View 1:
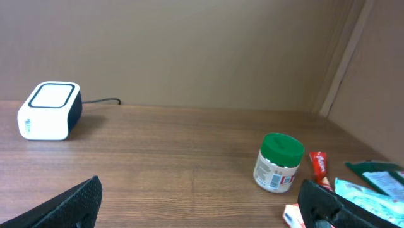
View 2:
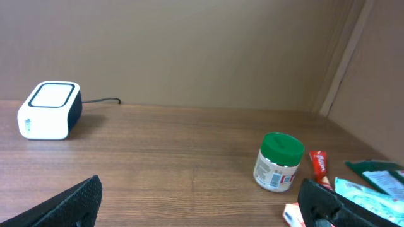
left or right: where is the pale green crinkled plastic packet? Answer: Right
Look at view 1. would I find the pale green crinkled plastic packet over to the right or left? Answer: Right
